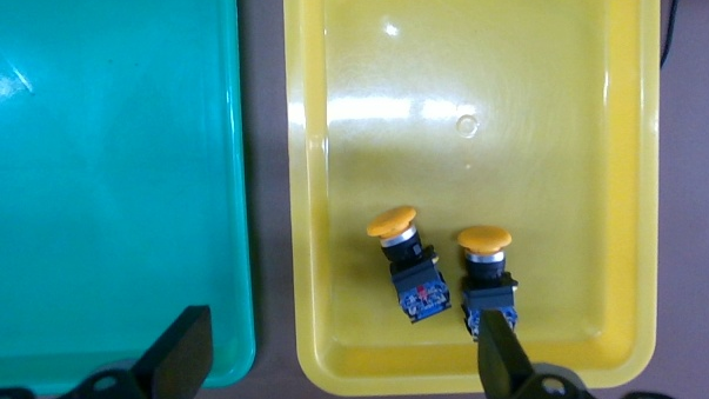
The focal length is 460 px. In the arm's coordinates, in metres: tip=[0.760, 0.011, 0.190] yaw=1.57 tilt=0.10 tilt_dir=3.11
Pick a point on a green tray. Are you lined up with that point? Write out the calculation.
Green tray: at (71, 343)
Where the gripper would land: (362, 229)
Error right in the image ≈ -0.231 m
Error up in the image ≈ -0.087 m
Image right, in the arm's axes = (cos(yaw), sin(yaw)) = (cos(1.57), sin(1.57)) = (0.001, 1.000)
Image up, in the arm's axes = (-sin(yaw), cos(yaw)) = (-1.000, 0.001)
Move = error right × image right + error up × image up = -0.231 × (0.001, 1.000) + (-0.087) × (-1.000, 0.001) = (0.087, -0.231) m
Target = tip + move = (0.760, 0.011) + (0.087, -0.231) = (0.847, -0.220) m
Distance to move = √(0.087² + (-0.231)²) = 0.247 m
Lined up (within 0.02 m)? 0.247 ≥ 0.02, so no
